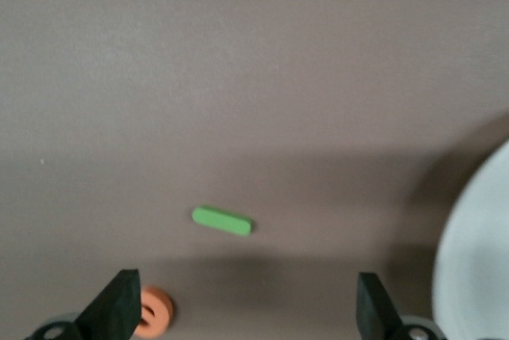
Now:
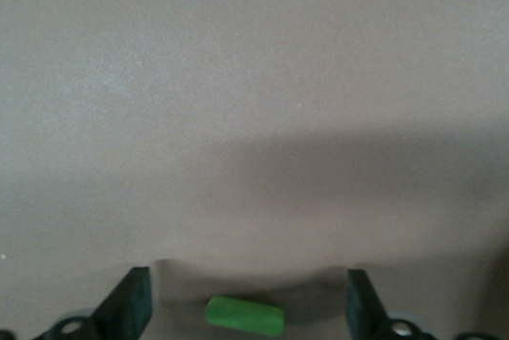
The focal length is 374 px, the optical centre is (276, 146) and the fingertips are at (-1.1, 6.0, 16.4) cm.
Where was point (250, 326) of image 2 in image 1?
[225, 226]
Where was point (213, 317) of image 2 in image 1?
[198, 218]
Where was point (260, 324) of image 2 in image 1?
[232, 225]
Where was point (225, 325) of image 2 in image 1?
[207, 224]
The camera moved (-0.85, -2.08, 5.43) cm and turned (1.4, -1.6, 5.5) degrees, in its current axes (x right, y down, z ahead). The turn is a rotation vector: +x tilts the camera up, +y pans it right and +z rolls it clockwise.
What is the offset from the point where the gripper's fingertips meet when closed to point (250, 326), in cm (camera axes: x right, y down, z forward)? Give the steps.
Match in image 1: (225, 226)
Lens distortion: small
Corrected for the turn = (225, 226) rotated by (-1.4, 1.6, -5.5) degrees = (244, 239)
Parallax in y = 239 - 326 = -87 px
Pixels from centre = 239 - 146 = 93 px
Depth = (focal length * move down - pixels from centre * move ahead) / parallax = (374 * (-2.08) - 93 * 5.43) / (-87) = (-777.92 - 504.99) / (-87) = -1282.91 / (-87) = 14.7 cm
Right of the camera = (x - centre x) * depth / focal length = (250 - 276) * 14.7 / 374 = -1.0 cm
Down from the camera = (y - centre y) * depth / focal length = (326 - 146) * 14.7 / 374 = 7.1 cm
Offset = (right, down, depth) - fingertips = (-1.0, 7.1, 14.7) - (-1.1, 6.0, 16.4) = (0.1, 1.1, -1.7) cm
Between the fingers? yes
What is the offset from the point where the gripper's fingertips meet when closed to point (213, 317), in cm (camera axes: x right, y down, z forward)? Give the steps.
Match in image 1: (198, 218)
Lens distortion: small
Corrected for the turn = (198, 218) rotated by (-1.4, 1.6, -5.5) degrees = (216, 234)
Parallax in y = 234 - 317 = -83 px
Pixels from centre = 234 - 146 = 88 px
Depth = (focal length * move down - pixels from centre * move ahead) / parallax = (374 * (-2.08) - 88 * 5.43) / (-83) = (-777.92 - 477.84) / (-83) = -1255.76 / (-83) = 15.1 cm
Right of the camera = (x - centre x) * depth / focal length = (213 - 276) * 15.1 / 374 = -2.5 cm
Down from the camera = (y - centre y) * depth / focal length = (317 - 146) * 15.1 / 374 = 6.9 cm
Offset = (right, down, depth) - fingertips = (-2.5, 6.9, 15.1) - (-1.1, 6.0, 16.4) = (-1.4, 0.9, -1.3) cm
Between the fingers? yes
